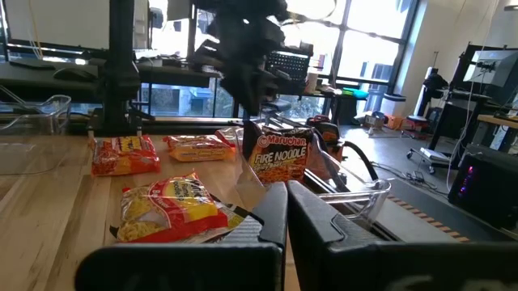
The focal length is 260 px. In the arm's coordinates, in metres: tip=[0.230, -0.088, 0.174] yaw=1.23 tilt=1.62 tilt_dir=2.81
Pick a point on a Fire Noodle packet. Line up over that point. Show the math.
Fire Noodle packet: pixel (276, 149)
Where the gripper would land: below the picture
Error right in the picture ≈ 0.027 m
Error up in the picture ≈ 0.367 m
Picture right, in the arm's axes = (cos(yaw), sin(yaw)) = (cos(1.23), sin(1.23)) = (0.334, 0.942)
Picture up, in the arm's axes = (-sin(yaw), cos(yaw)) = (-0.942, 0.334)
Move = error right · picture right + error up · picture up = 0.027 · (0.334, 0.942) + 0.367 · (-0.942, 0.334) = (-0.337, 0.148) m
Goal = tip + move = (0.230, -0.088) + (-0.337, 0.148) = (-0.107, 0.060) m
Length of the move = √((-0.337)² + 0.148²) = 0.368 m
Lined up before the move (within 0.02 m)? 0.368 ≥ 0.02, so no
